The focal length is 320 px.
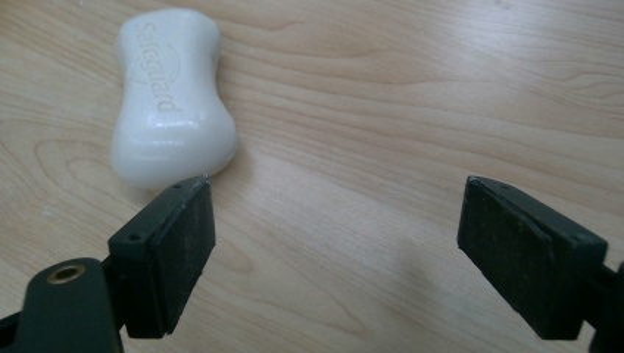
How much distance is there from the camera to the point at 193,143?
123 millimetres

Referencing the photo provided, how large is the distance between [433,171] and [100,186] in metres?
0.150

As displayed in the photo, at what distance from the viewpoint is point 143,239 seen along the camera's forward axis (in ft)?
0.205

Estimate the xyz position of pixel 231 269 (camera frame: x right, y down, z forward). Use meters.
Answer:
(-0.032, 0.037, 0.127)

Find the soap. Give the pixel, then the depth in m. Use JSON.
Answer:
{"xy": [171, 100], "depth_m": 0.126}

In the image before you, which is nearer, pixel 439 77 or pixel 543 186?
pixel 543 186

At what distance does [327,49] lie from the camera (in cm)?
17.6

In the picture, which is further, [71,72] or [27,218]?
[71,72]

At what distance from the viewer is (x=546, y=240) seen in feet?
0.213

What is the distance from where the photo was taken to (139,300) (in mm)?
64

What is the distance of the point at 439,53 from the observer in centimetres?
17.1

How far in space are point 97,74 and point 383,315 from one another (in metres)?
0.189

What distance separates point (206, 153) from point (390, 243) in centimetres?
8.1

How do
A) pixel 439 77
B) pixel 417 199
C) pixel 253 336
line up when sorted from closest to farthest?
pixel 253 336
pixel 417 199
pixel 439 77

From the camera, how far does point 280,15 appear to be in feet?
0.620

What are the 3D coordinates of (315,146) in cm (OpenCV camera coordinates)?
(0.2, -1.4, 14.9)

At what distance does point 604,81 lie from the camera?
15.8 cm

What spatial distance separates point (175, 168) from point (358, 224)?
7.6cm
